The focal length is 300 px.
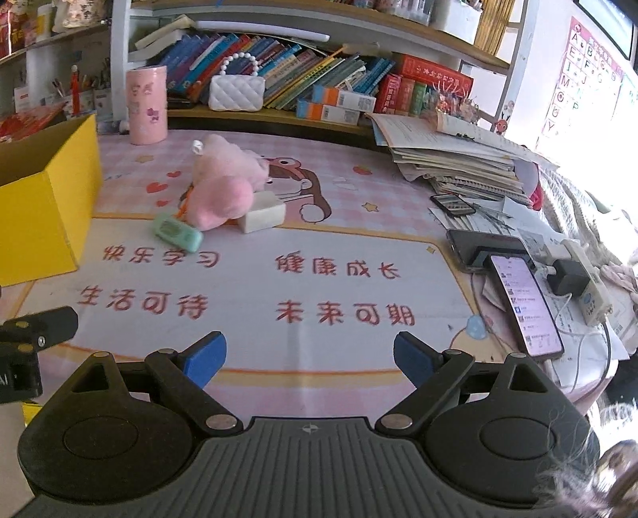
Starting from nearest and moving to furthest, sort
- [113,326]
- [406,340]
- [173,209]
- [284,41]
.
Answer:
1. [406,340]
2. [113,326]
3. [173,209]
4. [284,41]

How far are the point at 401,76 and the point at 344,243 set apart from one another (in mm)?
557

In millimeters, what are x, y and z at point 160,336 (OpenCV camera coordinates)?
(-123, 59, 220)

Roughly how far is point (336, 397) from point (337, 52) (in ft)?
2.220

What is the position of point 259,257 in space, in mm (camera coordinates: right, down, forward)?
(-52, -8, 310)

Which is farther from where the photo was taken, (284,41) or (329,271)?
(284,41)

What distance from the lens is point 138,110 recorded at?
0.452 m

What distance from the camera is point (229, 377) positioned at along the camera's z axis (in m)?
0.207

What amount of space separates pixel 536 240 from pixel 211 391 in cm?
56.8

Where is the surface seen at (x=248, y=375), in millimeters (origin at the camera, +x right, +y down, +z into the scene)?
(-46, 83, 211)

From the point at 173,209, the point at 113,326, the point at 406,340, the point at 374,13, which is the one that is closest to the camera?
the point at 406,340

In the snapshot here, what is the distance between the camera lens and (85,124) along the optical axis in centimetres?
27.3

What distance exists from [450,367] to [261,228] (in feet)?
0.958

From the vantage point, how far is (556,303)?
318 mm

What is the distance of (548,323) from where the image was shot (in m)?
0.274

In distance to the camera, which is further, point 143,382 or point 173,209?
point 173,209

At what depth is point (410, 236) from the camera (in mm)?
390

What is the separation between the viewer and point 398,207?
0.447m

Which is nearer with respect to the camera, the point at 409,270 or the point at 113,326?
the point at 113,326

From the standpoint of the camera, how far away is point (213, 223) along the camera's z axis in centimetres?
30.5

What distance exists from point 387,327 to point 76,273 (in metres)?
0.322

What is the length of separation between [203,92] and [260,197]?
46.2cm

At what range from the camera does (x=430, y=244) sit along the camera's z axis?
384mm
